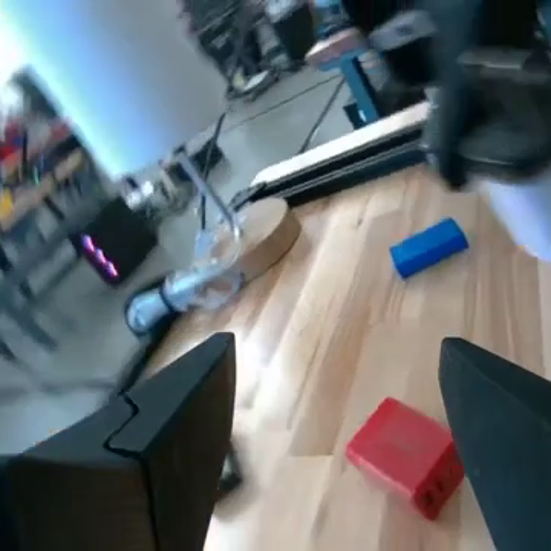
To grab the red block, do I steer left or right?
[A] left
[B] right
[B] right
